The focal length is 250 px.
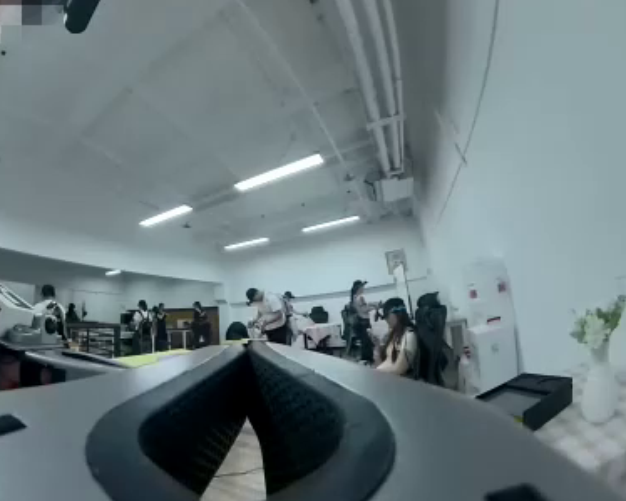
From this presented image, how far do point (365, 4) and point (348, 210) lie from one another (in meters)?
4.853

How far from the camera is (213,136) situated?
3259mm

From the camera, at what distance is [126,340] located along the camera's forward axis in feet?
15.118

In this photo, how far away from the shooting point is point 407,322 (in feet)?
6.697

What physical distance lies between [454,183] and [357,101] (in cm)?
164.2

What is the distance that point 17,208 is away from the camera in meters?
2.393

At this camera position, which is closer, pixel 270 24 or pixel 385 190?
pixel 270 24

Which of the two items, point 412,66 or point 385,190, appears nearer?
point 412,66

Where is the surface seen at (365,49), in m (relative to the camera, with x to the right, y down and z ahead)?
(0.503, -1.556, 1.678)

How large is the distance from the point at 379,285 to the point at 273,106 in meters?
4.691

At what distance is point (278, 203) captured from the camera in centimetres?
544.2

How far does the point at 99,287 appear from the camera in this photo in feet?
14.636

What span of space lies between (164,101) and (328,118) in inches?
88.61

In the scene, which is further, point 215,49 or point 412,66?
point 412,66

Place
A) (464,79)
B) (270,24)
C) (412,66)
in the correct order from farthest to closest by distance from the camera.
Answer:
(412,66)
(270,24)
(464,79)

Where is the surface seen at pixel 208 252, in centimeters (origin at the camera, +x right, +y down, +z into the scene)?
(-262.0, 8.1, 600.0)

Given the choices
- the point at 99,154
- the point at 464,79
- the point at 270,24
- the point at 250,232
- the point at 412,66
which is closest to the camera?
the point at 464,79

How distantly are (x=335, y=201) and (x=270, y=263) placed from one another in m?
2.214

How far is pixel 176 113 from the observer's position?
2669 millimetres

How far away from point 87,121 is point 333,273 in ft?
19.074

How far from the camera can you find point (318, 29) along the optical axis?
2.070 m

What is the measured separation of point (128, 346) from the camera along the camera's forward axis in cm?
462.1

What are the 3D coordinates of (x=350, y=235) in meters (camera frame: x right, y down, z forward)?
(0.937, -0.364, 6.373)
